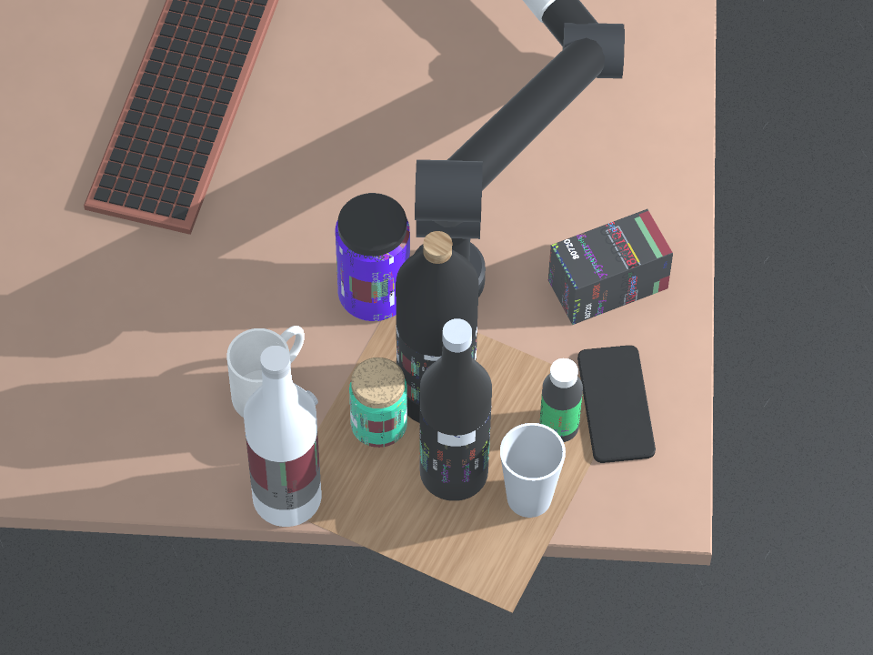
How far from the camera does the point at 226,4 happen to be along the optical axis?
343.4 centimetres

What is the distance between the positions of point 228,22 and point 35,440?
23.76 inches

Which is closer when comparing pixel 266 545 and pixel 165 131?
pixel 165 131

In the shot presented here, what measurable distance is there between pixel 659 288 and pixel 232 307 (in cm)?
49.1

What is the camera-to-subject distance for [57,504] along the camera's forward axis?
310.0 centimetres

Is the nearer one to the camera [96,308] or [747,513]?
[96,308]

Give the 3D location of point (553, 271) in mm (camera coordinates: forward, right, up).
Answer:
(3217, 133, 64)

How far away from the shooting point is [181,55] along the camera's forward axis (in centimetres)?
339.6

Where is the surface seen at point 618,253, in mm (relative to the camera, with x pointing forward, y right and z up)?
(3181, 206, 84)

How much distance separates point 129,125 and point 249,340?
368mm

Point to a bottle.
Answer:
(455,418)

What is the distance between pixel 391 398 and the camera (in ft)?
10.018

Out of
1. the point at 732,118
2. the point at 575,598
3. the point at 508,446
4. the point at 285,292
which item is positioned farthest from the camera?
the point at 732,118

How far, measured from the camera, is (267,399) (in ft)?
9.503

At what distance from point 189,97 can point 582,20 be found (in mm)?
476

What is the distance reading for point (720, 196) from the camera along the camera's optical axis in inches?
168.59

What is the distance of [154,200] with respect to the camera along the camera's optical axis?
328.6 cm

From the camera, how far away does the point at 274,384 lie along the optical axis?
2.865 meters

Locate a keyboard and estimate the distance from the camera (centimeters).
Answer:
(180, 112), 335.1 centimeters
